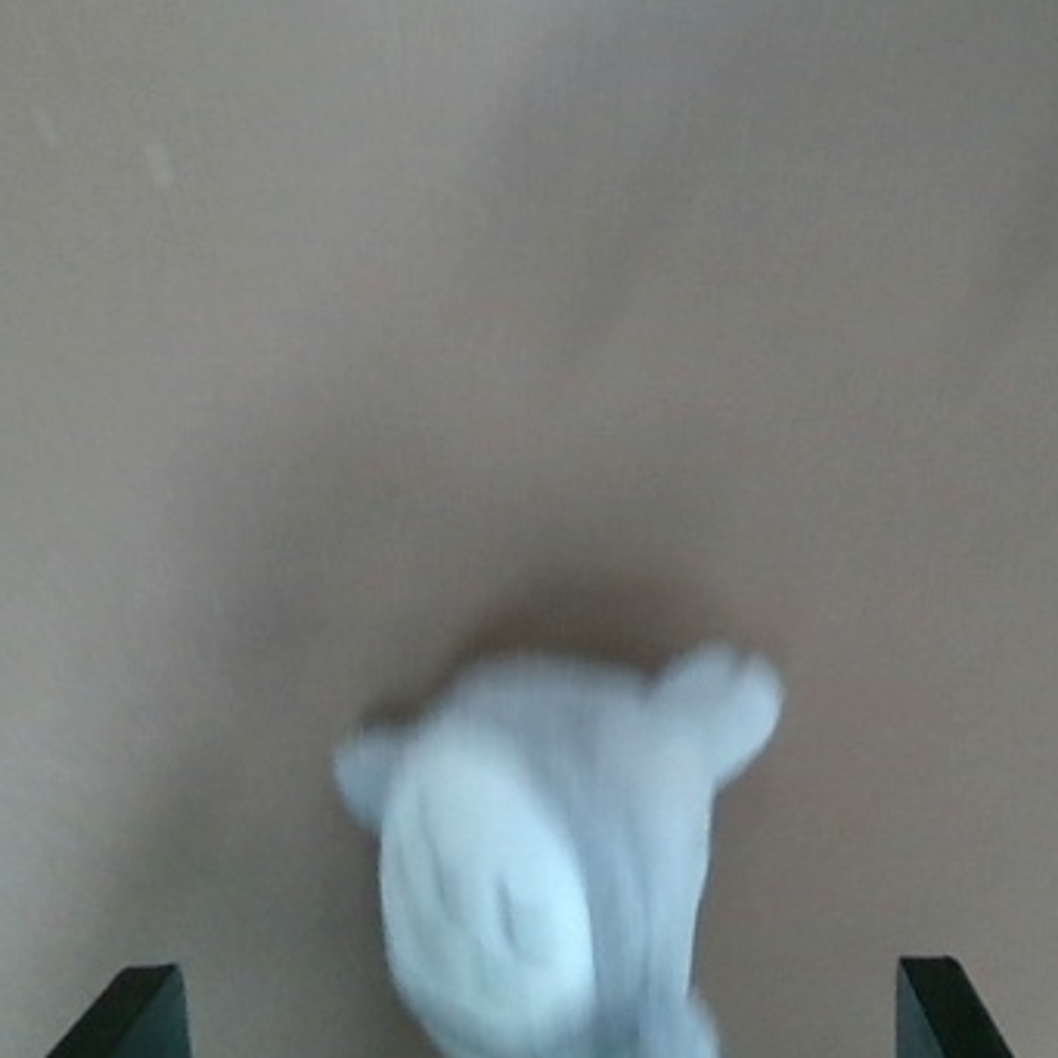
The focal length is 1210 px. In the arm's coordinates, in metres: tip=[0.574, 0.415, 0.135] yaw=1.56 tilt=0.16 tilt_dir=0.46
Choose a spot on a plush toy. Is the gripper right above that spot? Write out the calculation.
Plush toy: at (538, 805)
Where the gripper would land: (534, 646)
Gap right in the picture ≈ 0.000 m
Gap up in the picture ≈ -0.010 m
Picture right, in the arm's axes = (cos(yaw), sin(yaw)) = (cos(1.56), sin(1.56)) = (0.011, 1.000)
Picture up, in the arm's axes = (-sin(yaw), cos(yaw)) = (-1.000, 0.011)
Move = gap right * picture right + gap up * picture up = 0.000 * (0.011, 1.000) + (-0.010) * (-1.000, 0.011) = (0.010, 0.000) m
New position = tip + move = (0.574, 0.415) + (0.010, 0.000) = (0.584, 0.415) m
Distance to move = sqrt(0.010^2 + 0.000^2) = 0.010 m
Lined up (within 0.02 m)? 0.010 < 0.02, so yes
